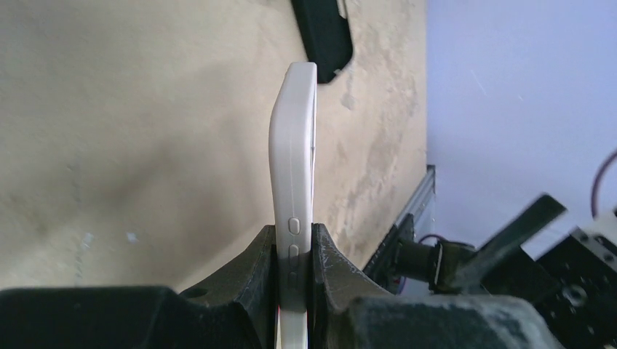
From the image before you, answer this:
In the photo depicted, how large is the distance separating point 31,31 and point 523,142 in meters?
0.733

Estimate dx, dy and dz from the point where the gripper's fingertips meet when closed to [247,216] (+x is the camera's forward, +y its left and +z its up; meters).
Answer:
(0.097, 0.044, -0.005)

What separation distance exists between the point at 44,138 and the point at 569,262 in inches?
14.45

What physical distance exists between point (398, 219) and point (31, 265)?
1.724 feet

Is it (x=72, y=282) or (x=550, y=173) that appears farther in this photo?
(x=550, y=173)

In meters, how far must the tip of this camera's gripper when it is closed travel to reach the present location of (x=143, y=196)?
0.092

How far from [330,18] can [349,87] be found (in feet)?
0.273

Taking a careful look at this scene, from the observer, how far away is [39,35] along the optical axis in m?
0.129

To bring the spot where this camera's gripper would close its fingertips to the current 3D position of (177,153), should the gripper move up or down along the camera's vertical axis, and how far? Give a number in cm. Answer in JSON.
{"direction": "up", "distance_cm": 3.9}

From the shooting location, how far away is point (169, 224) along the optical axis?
7.42 inches

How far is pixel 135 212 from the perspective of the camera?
171 mm

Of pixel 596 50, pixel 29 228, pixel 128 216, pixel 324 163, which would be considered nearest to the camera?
pixel 29 228

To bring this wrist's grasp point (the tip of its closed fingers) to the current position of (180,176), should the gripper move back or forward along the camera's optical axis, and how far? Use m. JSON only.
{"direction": "forward", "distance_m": 0.044}

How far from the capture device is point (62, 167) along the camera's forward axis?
5.52 inches

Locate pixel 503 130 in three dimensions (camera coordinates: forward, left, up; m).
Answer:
(0.635, -0.389, 0.096)

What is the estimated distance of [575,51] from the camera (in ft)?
1.725

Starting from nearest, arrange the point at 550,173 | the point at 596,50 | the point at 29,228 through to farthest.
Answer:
the point at 29,228 → the point at 596,50 → the point at 550,173

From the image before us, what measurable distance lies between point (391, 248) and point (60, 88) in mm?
490

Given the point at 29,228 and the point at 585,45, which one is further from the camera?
the point at 585,45

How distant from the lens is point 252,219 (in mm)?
251

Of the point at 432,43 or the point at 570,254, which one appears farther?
the point at 432,43

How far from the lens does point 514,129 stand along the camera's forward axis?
623mm

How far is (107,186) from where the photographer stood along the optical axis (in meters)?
0.157

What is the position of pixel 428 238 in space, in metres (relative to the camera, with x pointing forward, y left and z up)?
(0.786, -0.292, -0.155)

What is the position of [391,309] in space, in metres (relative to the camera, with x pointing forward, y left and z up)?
(0.032, -0.008, -0.014)

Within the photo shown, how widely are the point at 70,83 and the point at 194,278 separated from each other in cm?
13.3

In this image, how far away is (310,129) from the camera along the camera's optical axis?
0.090 meters
